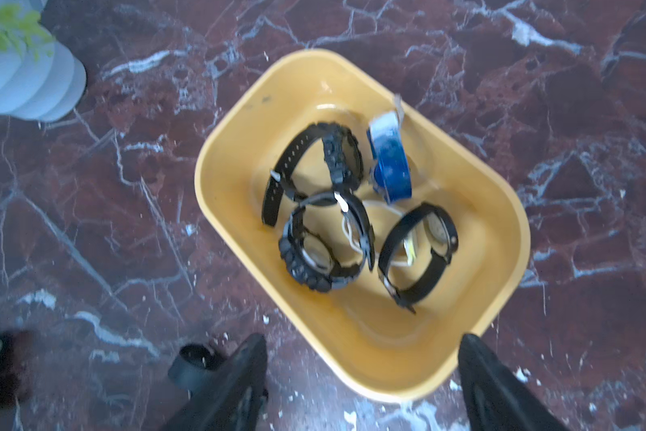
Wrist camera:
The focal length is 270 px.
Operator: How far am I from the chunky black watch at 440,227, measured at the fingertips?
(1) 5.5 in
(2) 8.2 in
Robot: (1) 5.5 in
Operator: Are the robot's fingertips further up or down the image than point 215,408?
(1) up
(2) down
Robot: (1) up
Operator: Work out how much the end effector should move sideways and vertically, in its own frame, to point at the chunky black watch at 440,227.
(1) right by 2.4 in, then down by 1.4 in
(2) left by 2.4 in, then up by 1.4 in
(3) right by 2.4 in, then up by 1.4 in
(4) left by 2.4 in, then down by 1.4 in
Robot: (1) right by 2.4 in, then down by 1.4 in
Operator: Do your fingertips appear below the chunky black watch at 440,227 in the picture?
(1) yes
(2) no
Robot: (1) yes
